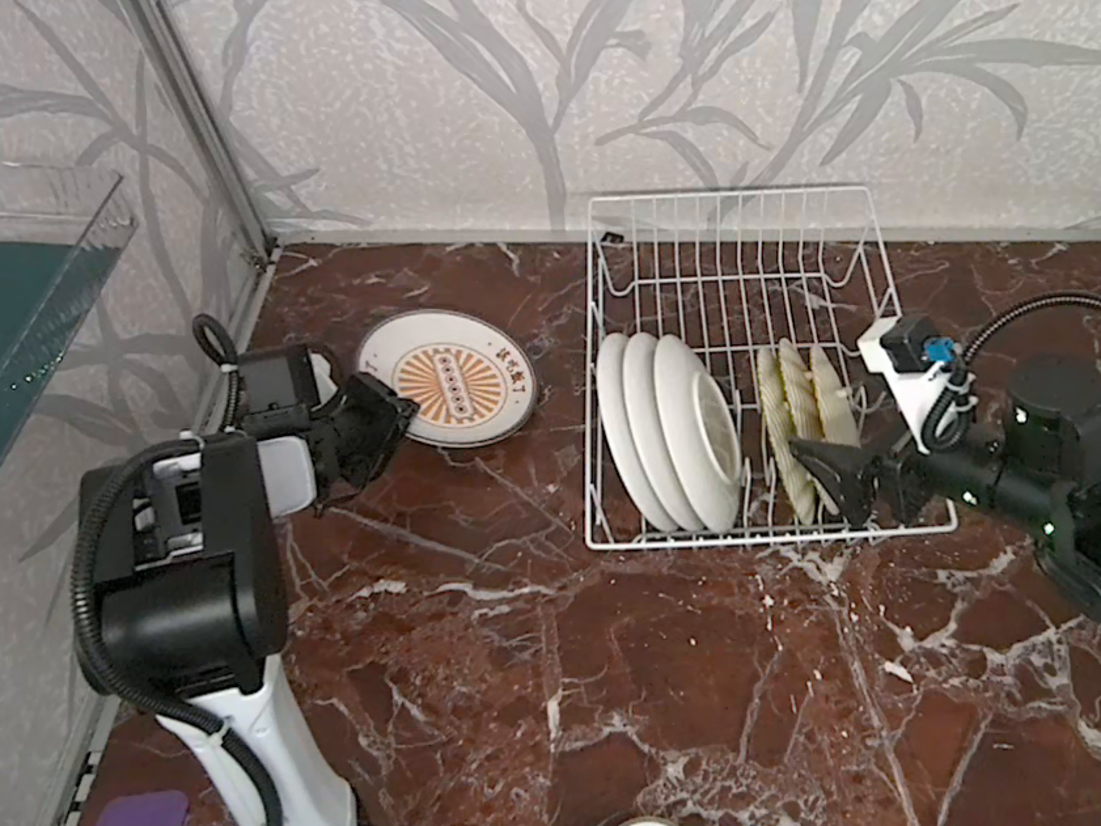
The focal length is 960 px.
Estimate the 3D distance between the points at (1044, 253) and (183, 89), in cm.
104.0
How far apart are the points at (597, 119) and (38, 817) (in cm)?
87.7
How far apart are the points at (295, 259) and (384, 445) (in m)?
0.41
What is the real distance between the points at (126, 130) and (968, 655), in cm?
99.1
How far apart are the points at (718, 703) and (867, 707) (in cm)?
13.4
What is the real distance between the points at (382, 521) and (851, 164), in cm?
69.2
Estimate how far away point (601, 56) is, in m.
1.08
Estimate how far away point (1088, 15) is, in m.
1.05
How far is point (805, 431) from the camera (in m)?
0.87
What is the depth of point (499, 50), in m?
1.07
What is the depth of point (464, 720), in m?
0.86
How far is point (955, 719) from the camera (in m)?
0.86
